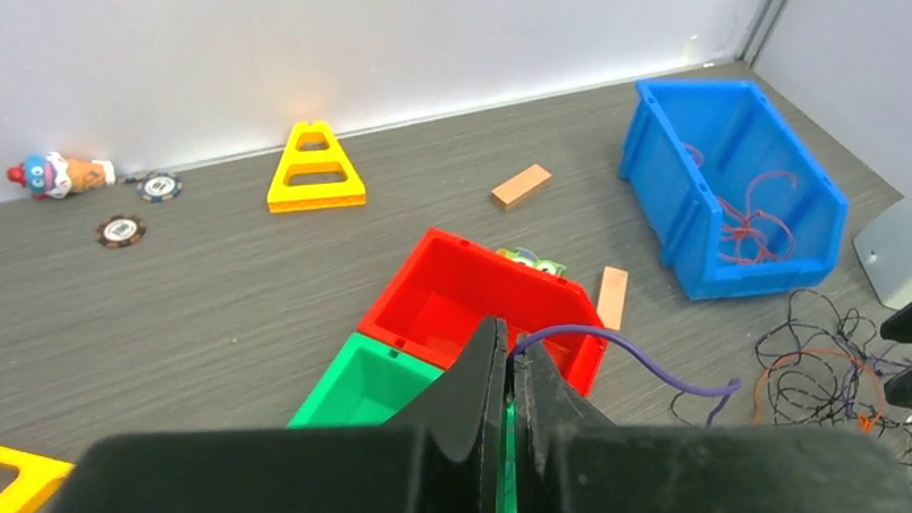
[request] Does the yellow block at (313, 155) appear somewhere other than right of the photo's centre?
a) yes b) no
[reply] a
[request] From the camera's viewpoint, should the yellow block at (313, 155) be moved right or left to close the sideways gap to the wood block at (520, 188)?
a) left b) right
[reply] b
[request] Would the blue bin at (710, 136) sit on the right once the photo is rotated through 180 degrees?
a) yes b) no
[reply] b
